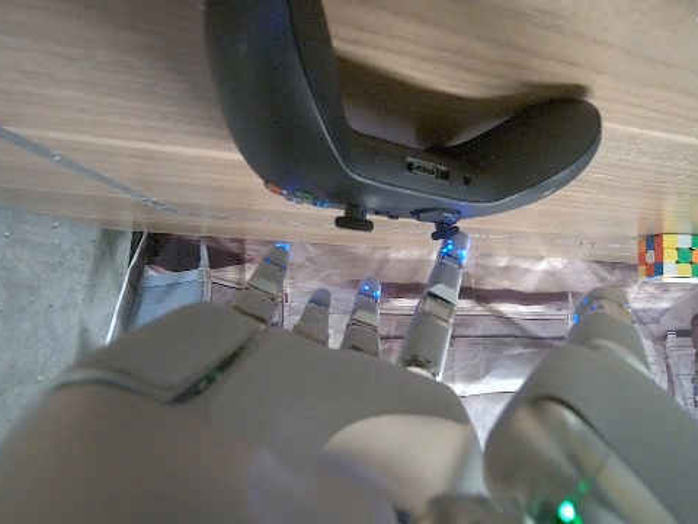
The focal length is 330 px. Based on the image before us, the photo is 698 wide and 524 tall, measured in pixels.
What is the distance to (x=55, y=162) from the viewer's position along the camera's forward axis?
29.2cm

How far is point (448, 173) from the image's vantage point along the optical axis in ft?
0.421

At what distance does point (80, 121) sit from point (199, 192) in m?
0.150

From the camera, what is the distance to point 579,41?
0.102 m

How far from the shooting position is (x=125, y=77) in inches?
6.39

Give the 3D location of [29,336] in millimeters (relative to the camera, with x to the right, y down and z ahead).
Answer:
(-483, 108, 570)

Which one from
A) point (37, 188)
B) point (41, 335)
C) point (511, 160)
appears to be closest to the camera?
point (511, 160)

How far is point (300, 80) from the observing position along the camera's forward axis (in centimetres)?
9.1

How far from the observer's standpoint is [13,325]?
1.792 ft

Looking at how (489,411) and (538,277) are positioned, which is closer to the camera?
(489,411)

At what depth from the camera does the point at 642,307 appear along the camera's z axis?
824mm

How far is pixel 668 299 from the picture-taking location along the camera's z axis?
2.731 ft

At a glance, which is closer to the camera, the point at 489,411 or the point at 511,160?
the point at 511,160

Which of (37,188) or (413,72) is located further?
(37,188)

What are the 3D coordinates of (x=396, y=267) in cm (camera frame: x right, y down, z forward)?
(11.4, 1.2, 74.6)

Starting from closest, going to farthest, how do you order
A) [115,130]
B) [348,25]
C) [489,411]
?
[348,25] → [115,130] → [489,411]

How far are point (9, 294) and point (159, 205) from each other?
11.39 inches

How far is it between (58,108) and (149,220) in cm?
40.7

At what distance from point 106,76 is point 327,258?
0.589 m

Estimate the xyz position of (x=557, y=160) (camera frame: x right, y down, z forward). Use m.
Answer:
(0.082, -0.037, 0.119)

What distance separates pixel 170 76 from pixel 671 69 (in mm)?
202

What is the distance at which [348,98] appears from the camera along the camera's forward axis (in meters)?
0.153

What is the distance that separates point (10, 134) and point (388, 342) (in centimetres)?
60.0
